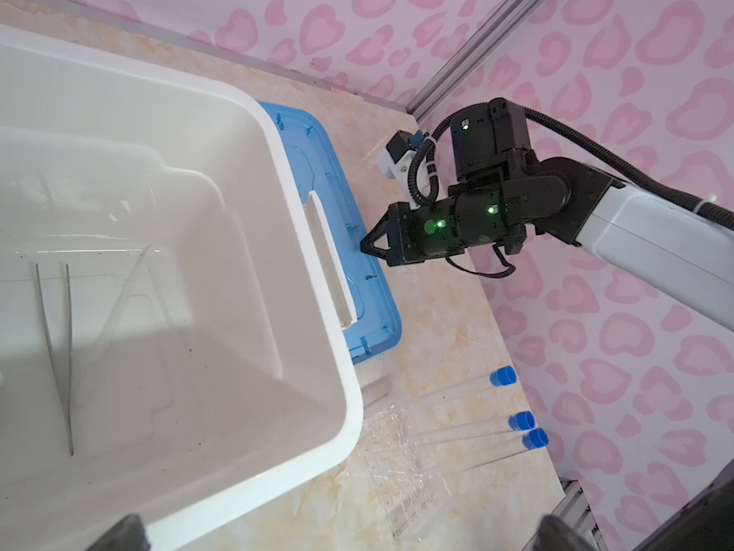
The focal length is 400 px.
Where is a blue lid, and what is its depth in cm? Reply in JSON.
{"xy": [372, 335], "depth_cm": 50.8}
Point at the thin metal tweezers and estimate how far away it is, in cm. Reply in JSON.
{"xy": [66, 396], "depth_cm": 29.5}
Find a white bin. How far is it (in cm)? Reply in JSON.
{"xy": [0, 148], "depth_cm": 22.9}
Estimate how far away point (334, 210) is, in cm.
54.1
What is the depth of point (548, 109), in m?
0.66
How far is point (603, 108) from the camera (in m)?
0.61
